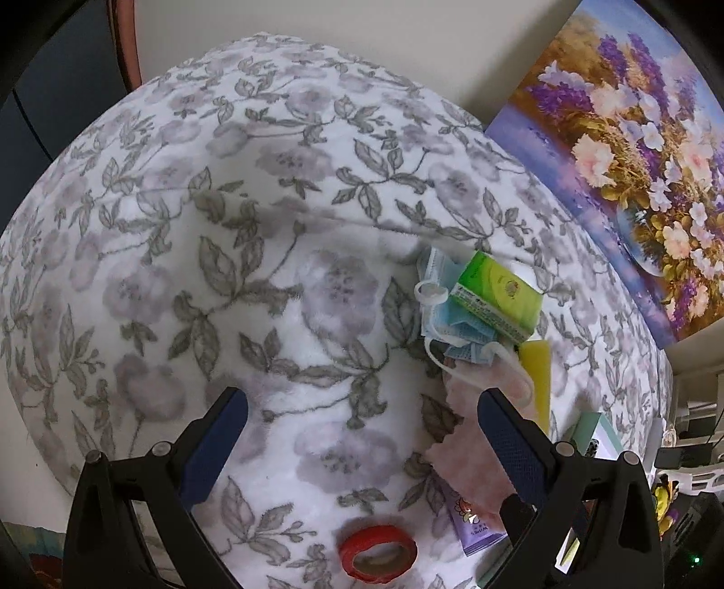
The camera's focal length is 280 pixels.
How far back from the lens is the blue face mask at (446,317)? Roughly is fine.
18 centimeters.
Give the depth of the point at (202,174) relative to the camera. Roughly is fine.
21 centimeters.
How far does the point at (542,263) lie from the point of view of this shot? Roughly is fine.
27 centimeters.
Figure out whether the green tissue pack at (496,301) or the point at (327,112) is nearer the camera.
The green tissue pack at (496,301).
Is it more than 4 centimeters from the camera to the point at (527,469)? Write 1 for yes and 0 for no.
1
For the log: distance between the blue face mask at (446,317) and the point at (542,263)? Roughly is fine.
19 centimeters.
